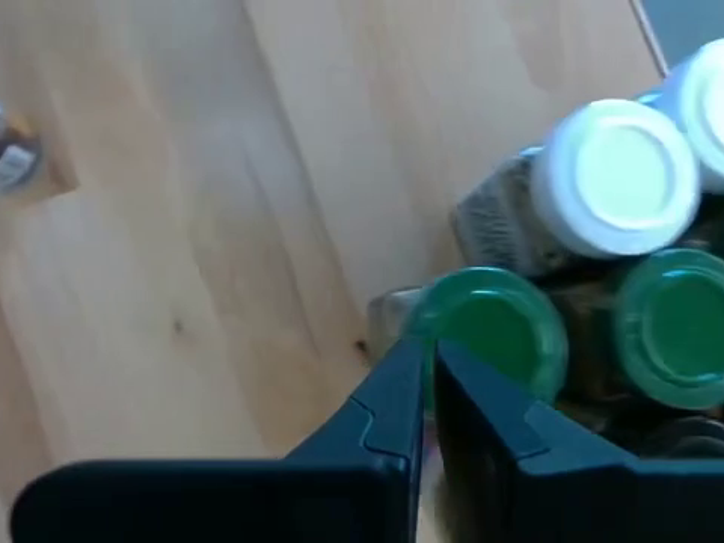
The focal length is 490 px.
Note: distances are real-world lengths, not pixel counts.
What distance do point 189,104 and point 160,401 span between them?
0.165 metres

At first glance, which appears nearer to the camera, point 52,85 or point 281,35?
point 281,35

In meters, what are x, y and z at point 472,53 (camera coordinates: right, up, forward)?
(0.057, 0.112, 0.247)

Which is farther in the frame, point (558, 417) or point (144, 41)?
point (144, 41)

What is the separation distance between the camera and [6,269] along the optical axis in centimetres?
26.6

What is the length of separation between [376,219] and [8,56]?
0.743ft

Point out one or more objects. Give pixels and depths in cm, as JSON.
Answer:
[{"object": "green lid", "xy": [492, 328], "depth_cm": 12.6}]

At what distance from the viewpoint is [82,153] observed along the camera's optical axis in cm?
27.4

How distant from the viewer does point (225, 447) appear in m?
0.264

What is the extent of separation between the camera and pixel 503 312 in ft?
0.415

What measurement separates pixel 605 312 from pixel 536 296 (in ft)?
0.074

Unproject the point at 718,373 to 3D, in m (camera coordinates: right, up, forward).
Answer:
(0.098, -0.028, 0.128)

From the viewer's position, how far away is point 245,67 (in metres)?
0.284

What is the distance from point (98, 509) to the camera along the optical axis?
0.118 feet

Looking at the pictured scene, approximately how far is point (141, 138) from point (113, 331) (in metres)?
0.107

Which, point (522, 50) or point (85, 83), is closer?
point (522, 50)

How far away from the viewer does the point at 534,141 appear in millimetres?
245

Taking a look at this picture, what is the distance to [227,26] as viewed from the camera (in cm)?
28.6
